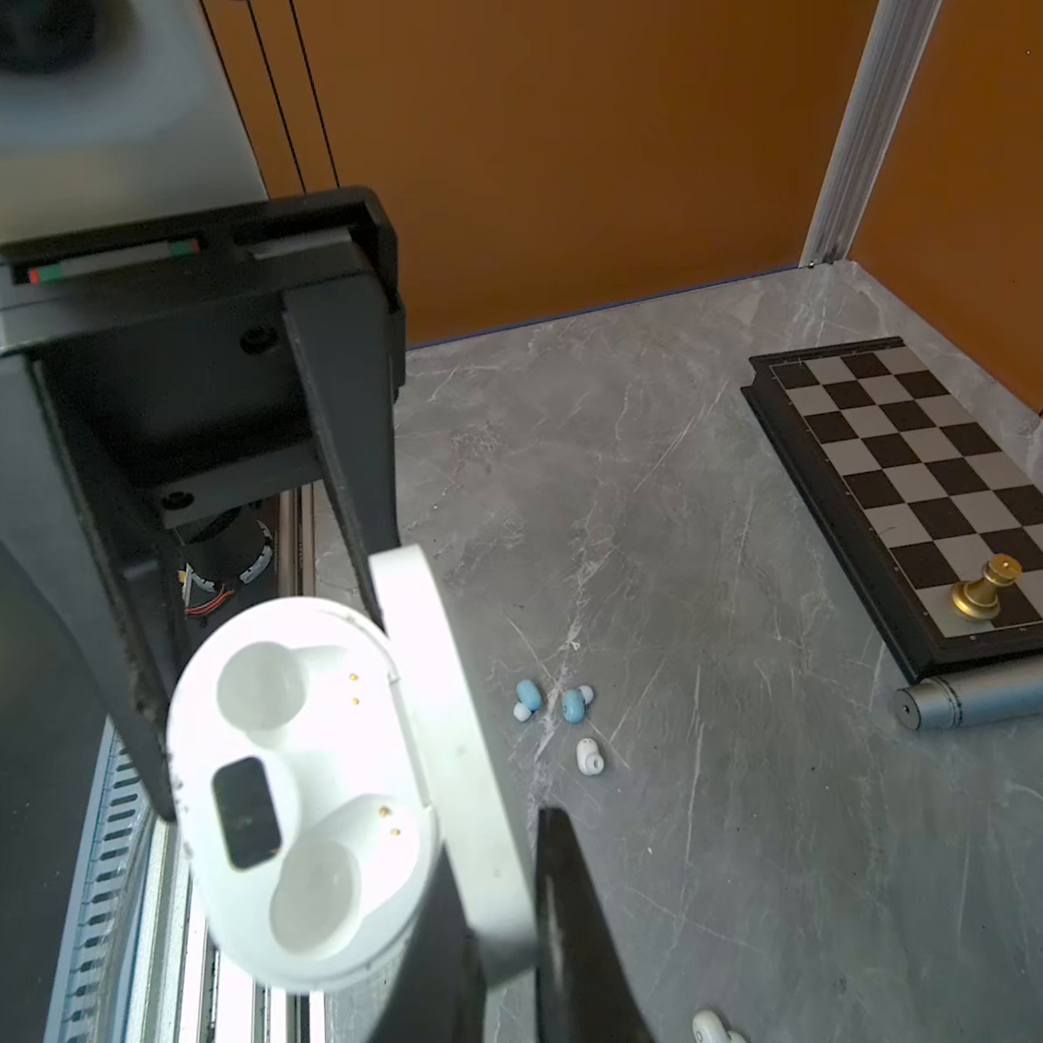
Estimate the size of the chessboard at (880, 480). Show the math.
True size ≈ 31.6 cm
Opposite edges: (767, 355), (1034, 651)
Size in the image = √((1034 - 767)² + (651 - 355)²) = 399 px
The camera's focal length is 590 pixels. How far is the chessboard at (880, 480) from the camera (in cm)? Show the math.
Distance = focal length · true size / size in the image = 590 · 31.6 / 399 = 46.7 cm
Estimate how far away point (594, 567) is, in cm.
49.2
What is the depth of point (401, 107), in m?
0.577
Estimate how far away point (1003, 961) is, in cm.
31.8
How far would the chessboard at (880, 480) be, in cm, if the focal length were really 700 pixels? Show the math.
Distance = focal length · true size / size in the image = 700 · 31.6 / 399 = 55.4 cm
